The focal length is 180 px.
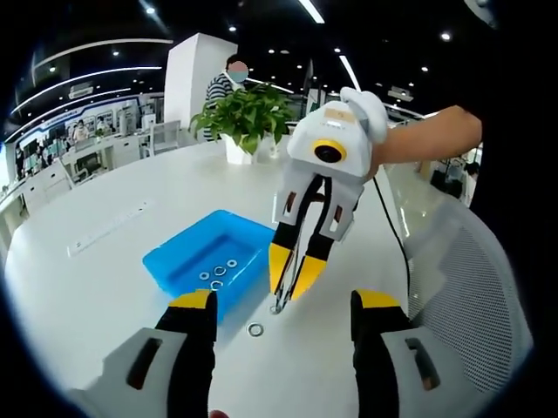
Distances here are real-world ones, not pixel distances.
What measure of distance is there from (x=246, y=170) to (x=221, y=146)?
0.512 meters

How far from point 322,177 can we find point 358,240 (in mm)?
223

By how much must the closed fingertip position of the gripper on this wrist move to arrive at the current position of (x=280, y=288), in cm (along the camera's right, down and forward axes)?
(-0.6, 1.7, 4.8)

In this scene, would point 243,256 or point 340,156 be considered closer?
point 340,156

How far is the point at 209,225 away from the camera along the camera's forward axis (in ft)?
0.955

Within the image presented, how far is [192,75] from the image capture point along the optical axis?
84.44 inches

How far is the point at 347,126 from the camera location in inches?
4.78

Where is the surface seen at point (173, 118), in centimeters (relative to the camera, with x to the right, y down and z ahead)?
(-199.0, -166.0, 265.4)

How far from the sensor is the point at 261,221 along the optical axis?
38.7 cm

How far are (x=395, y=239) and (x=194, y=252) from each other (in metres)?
0.413

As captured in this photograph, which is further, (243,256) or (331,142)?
(243,256)

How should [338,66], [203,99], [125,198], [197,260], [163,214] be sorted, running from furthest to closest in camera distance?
1. [338,66]
2. [203,99]
3. [125,198]
4. [163,214]
5. [197,260]

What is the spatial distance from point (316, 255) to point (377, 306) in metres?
0.086

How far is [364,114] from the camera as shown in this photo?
0.428ft

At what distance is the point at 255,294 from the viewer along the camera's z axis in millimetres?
228

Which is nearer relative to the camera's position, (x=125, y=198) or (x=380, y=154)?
(x=380, y=154)

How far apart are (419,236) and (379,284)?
0.586ft

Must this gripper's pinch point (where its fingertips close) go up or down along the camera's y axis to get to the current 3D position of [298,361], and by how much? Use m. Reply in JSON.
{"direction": "down", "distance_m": 0.108}

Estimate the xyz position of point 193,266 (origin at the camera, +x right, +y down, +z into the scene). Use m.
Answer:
(-0.136, 0.089, 0.251)

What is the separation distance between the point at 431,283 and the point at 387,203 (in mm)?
361

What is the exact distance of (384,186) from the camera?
687mm

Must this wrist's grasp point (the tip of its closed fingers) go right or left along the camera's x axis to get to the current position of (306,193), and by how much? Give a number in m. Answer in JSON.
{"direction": "right", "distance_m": 0.021}

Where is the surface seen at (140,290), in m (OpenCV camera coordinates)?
(-0.207, 0.119, 0.190)

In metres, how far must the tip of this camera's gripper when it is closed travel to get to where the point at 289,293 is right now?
0.049

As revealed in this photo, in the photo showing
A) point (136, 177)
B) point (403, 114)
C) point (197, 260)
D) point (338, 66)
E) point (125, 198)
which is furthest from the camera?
point (403, 114)

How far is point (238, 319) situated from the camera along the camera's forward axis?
192mm

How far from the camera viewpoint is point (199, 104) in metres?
2.519
